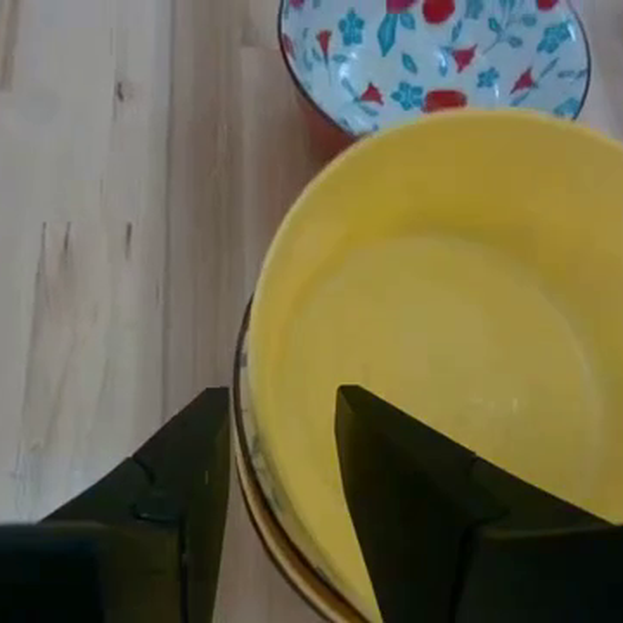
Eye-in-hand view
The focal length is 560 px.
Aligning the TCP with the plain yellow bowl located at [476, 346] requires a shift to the right.
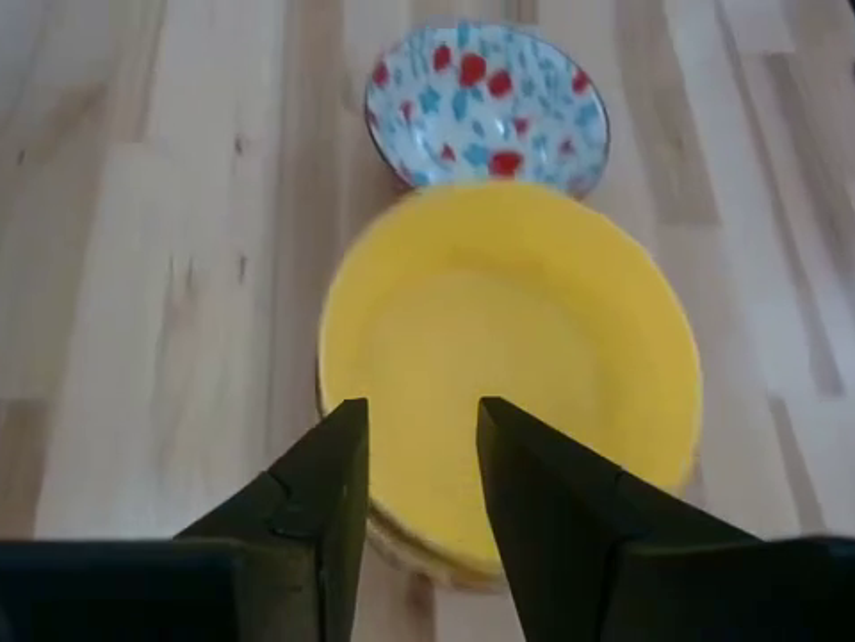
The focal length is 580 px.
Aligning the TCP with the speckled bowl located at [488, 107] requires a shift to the right.
